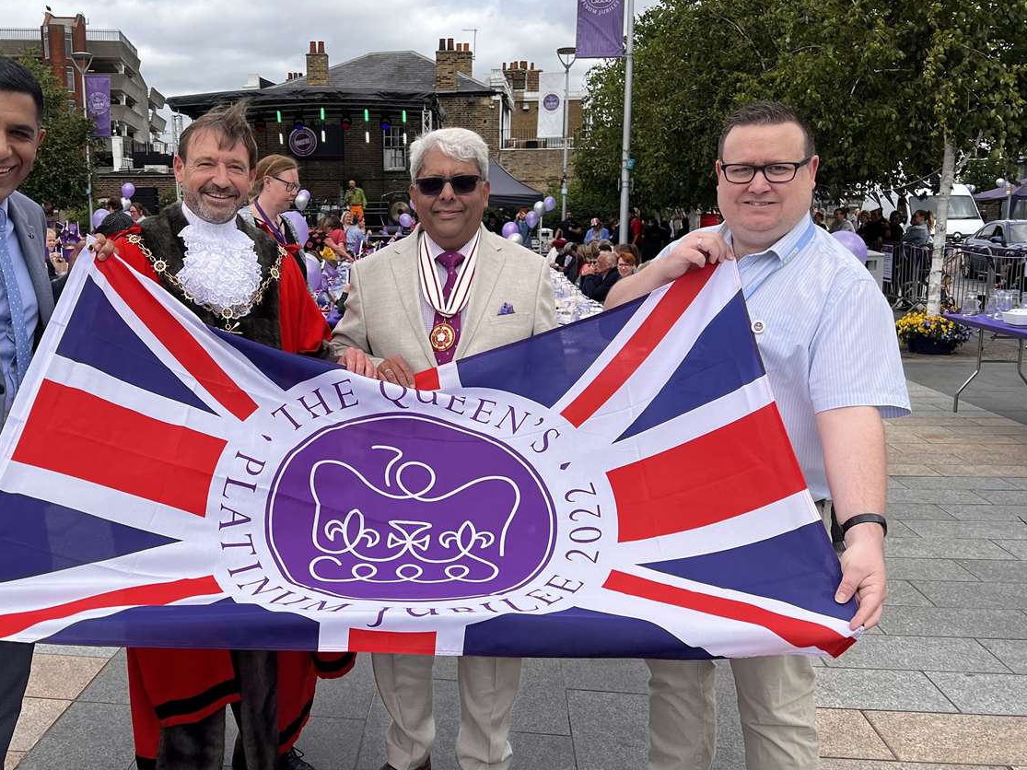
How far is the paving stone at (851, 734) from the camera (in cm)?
302.7
